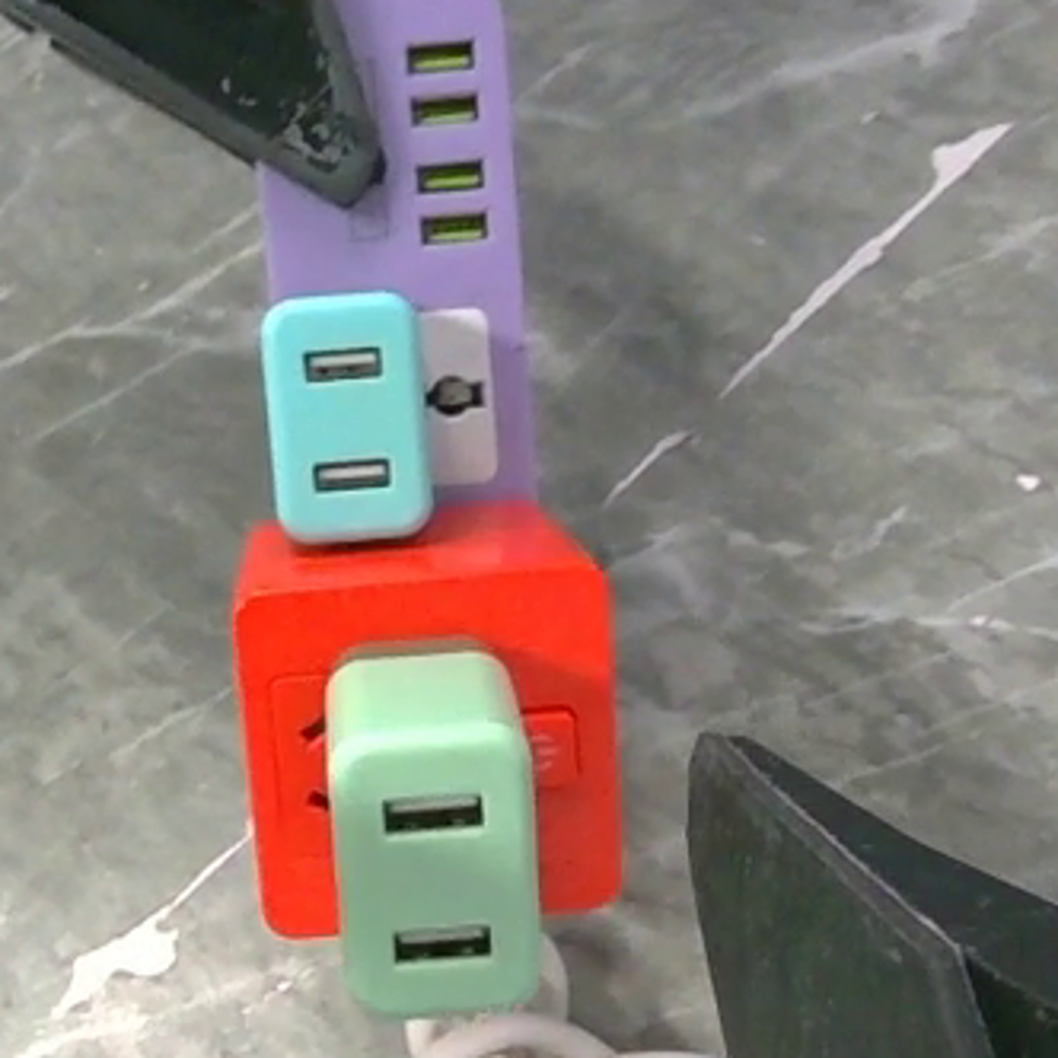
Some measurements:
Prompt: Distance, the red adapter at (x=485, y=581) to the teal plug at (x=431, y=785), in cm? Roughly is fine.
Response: 4 cm

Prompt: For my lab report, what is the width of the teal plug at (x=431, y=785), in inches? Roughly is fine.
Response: 1 in

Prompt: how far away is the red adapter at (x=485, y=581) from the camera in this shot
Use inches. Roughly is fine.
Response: 9 in

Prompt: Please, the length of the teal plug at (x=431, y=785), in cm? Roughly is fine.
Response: 5 cm

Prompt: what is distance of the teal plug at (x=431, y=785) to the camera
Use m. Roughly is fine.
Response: 0.18 m

